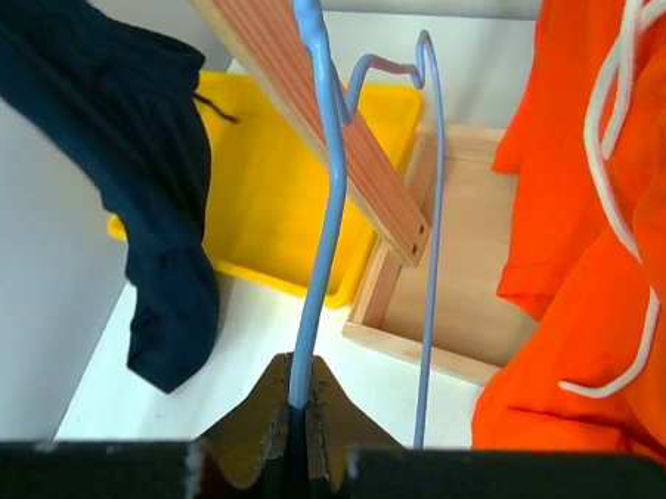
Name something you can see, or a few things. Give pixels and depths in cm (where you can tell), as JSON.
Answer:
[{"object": "wooden rack", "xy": [310, 104]}, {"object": "thin blue wire hanger", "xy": [335, 186]}, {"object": "bright orange shorts", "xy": [665, 310]}, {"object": "looping white drawstring", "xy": [594, 140], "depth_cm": 27.1}]

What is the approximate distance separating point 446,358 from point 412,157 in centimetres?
21.4

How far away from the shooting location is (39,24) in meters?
0.38

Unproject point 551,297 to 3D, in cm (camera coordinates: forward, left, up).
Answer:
(52.1, -19.7, -4.3)

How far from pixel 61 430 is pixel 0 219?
30.4cm

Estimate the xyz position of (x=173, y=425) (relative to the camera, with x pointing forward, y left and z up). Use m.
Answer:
(0.675, 0.196, -0.215)

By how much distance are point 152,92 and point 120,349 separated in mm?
407

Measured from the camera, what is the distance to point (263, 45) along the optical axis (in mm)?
335

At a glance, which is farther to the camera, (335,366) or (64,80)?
(335,366)

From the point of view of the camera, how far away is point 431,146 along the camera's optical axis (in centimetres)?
61.6

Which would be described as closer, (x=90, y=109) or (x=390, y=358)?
(x=90, y=109)

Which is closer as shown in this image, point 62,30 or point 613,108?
point 613,108

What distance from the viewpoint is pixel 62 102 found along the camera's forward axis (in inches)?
15.95

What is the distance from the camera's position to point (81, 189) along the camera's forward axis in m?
0.75

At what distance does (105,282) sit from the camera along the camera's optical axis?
818 mm

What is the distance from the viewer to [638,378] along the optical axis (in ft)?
1.24

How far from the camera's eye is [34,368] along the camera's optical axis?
754mm

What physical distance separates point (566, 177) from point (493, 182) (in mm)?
151
